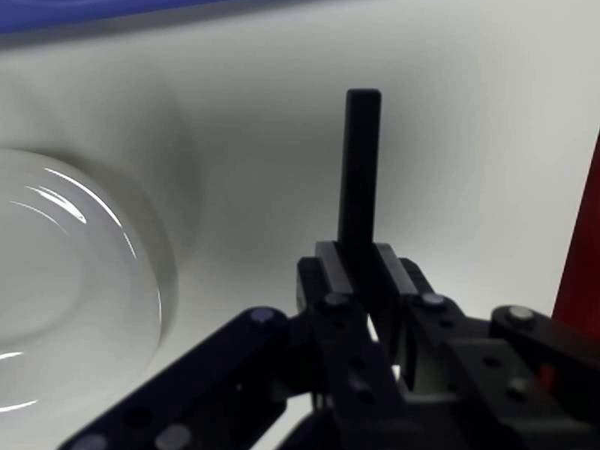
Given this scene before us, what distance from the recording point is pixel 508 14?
344mm

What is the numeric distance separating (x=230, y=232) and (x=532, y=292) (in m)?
0.31

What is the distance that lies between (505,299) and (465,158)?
0.576 feet

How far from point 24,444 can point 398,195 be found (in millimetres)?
367

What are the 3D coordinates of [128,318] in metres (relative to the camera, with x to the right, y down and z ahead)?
(-0.121, 0.066, 0.354)

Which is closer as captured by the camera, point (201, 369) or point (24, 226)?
point (201, 369)

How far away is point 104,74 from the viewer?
11.08 inches

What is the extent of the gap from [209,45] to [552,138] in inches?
10.88

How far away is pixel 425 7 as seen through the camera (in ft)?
1.06

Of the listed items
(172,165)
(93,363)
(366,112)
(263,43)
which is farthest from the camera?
(93,363)

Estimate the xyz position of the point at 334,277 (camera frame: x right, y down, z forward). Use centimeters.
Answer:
(0.9, 1.4, 14.2)

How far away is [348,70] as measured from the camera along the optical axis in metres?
0.33

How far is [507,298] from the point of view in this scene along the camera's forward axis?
0.50 metres

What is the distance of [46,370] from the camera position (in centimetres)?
36.3

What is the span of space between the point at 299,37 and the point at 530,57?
0.17m

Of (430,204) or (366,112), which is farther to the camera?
(430,204)

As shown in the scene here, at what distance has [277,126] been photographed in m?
0.33

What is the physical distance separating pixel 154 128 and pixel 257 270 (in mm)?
138

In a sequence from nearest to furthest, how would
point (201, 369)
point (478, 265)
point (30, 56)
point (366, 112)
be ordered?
point (201, 369)
point (366, 112)
point (30, 56)
point (478, 265)

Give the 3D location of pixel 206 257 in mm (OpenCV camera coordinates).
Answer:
(-69, 24, 371)

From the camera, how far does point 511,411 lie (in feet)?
0.28

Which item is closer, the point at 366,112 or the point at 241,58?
the point at 366,112

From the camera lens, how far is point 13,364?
355 mm
